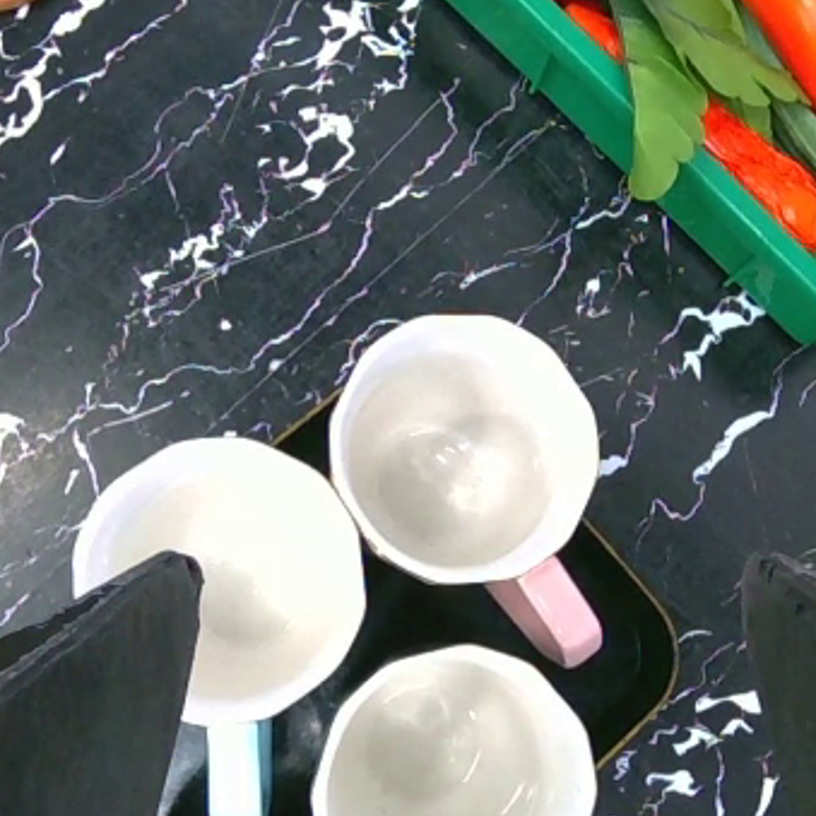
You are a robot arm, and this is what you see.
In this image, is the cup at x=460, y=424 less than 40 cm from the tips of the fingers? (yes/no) Yes.
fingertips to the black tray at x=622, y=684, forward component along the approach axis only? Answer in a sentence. Along the tool axis, the black tray sits beyond the tool tip by 10 cm.
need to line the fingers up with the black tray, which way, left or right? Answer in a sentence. For alignment with the black tray, the direction of travel is right.
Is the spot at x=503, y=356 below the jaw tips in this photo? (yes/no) No.
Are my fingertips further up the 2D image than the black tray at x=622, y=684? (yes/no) Yes.
